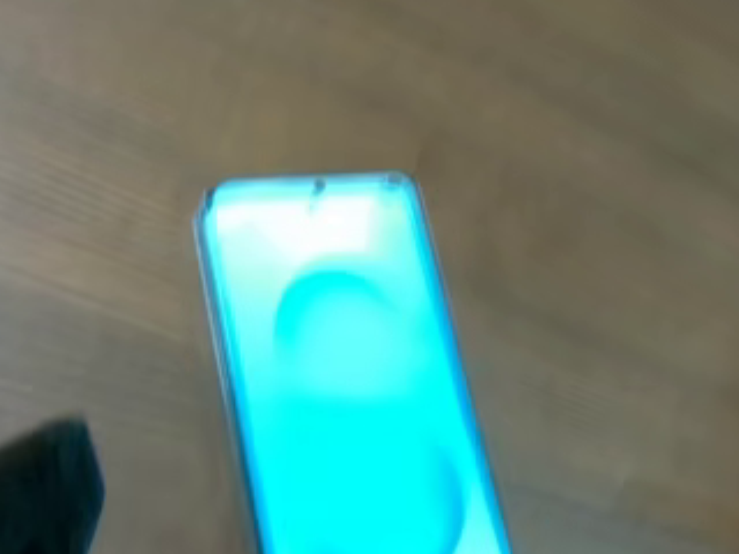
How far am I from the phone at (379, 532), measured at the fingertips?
Around 12.2 centimeters.
